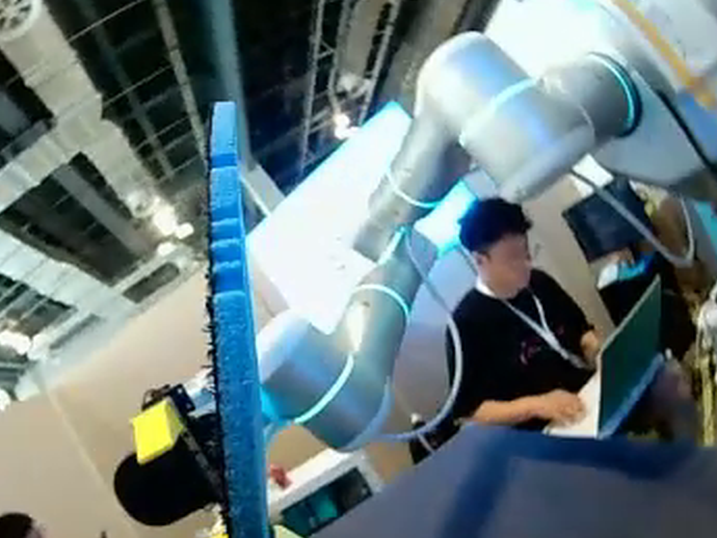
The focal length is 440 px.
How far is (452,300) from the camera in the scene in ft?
6.803

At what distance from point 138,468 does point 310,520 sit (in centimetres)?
162.4

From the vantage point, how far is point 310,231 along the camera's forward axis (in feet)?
6.776

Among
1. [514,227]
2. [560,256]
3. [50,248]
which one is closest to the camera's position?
[514,227]

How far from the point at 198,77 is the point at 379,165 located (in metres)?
4.583

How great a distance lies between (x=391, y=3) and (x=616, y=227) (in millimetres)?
4704

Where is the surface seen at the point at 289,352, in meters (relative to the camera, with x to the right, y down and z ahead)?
(-0.072, 0.087, 0.452)

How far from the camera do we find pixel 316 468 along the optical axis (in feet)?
5.748

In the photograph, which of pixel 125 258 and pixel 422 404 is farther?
pixel 125 258

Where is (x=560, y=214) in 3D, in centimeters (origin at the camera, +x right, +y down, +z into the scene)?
(131.3, -39.8, 263.6)

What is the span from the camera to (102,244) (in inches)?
251.98

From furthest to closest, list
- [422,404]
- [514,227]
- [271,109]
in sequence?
1. [271,109]
2. [422,404]
3. [514,227]

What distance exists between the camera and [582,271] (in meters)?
2.565

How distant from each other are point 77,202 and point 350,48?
4487mm

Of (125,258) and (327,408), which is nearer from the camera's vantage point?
(327,408)

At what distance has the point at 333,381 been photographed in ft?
1.535

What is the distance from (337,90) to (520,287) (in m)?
6.115

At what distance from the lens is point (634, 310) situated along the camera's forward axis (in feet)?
2.870

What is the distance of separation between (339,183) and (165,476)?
1.769 m

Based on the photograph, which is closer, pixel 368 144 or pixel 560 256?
pixel 368 144

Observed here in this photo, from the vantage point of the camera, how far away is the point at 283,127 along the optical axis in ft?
23.466

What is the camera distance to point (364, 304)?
58.6 cm

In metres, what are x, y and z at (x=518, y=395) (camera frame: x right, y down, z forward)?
(0.518, 0.367, 1.285)
